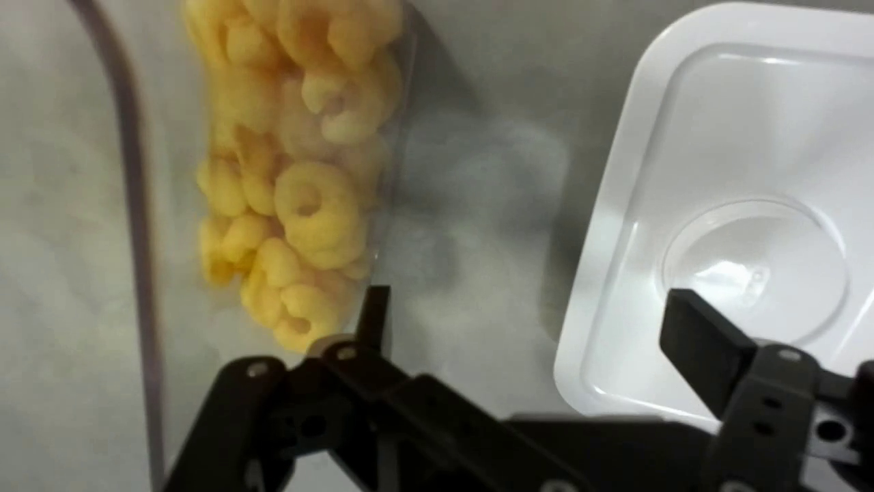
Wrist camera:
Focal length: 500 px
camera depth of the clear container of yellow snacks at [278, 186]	182 millimeters
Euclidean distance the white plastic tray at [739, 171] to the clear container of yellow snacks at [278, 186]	156 millimeters
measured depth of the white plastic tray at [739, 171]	159 millimeters
